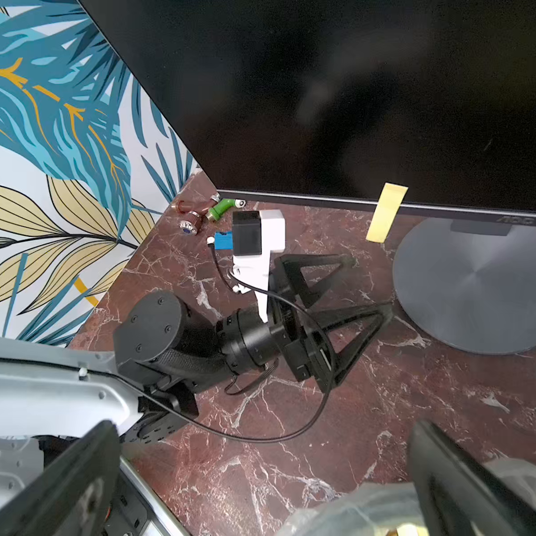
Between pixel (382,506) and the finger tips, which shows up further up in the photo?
In the photo, the finger tips appear further up.

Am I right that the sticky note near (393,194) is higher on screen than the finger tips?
Yes.

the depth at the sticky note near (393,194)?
Roughly 0.276 m from the viewpoint.

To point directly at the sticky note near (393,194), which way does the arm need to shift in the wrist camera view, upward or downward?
Move up in the image.

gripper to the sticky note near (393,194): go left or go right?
right

